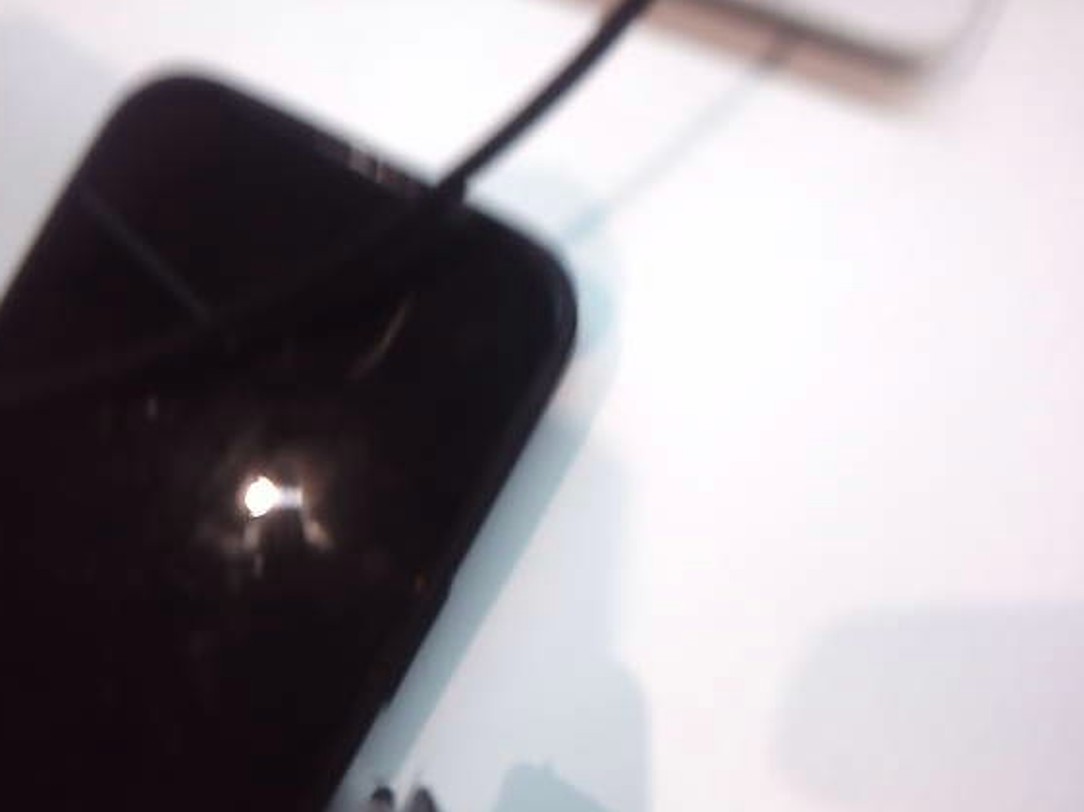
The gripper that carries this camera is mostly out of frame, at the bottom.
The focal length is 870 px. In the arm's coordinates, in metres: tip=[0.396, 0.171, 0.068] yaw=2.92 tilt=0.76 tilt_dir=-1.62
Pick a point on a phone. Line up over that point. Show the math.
Phone: pixel (143, 606)
Going straight down, the gripper lands at: (455, 758)
Gap right in the image ≈ -0.046 m
Gap up in the image ≈ 0.020 m
Image right, in the arm's axes = (cos(yaw), sin(yaw)) = (cos(2.92), sin(2.92)) = (-0.976, 0.220)
Image up, in the arm's axes = (-sin(yaw), cos(yaw)) = (-0.220, -0.976)
Move = gap right × image right + gap up × image up = -0.046 × (-0.976, 0.220) + 0.020 × (-0.220, -0.976) = (0.040, -0.030) m
Target = tip + move = (0.396, 0.171) + (0.040, -0.030) = (0.436, 0.141) m
Distance to move = √(0.040² + (-0.030)²) = 0.050 m
Lined up to begin with (within 0.02 m)? 0.050 ≥ 0.02, so no
